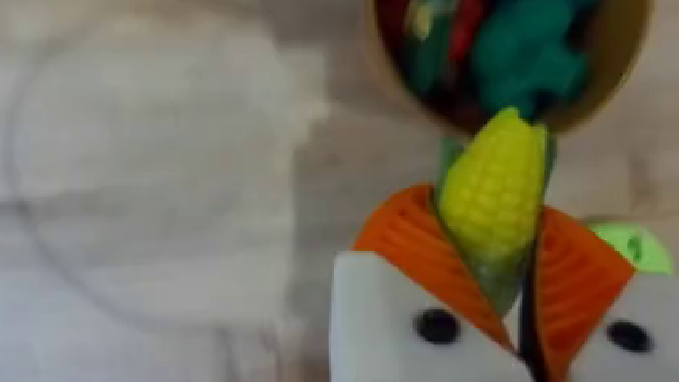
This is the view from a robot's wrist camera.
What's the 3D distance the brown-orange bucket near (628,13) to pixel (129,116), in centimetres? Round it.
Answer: roughly 28 centimetres
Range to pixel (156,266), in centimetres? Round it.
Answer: roughly 37 centimetres
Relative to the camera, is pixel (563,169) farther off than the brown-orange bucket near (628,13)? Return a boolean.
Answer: true
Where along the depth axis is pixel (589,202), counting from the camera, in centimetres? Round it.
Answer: roughly 39 centimetres
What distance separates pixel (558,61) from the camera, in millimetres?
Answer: roughly 291 millimetres
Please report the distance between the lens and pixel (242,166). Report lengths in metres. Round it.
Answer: roughly 0.37 metres
